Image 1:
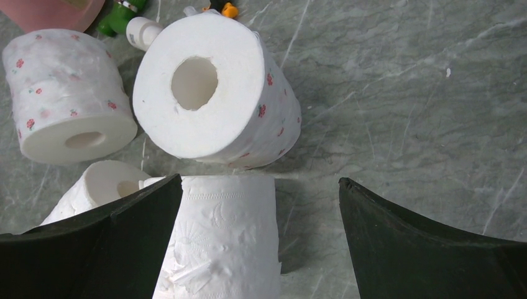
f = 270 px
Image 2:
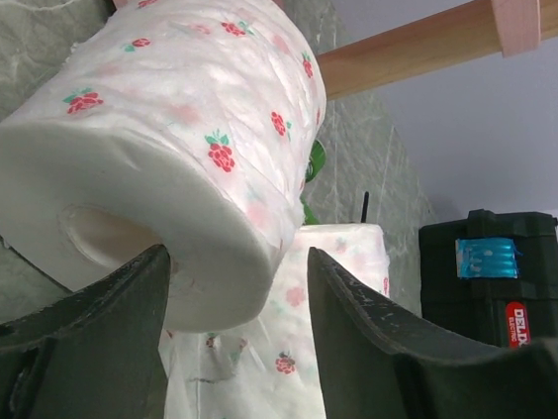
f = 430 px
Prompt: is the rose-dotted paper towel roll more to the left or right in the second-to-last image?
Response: Left.

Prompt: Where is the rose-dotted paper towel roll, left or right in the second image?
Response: Left.

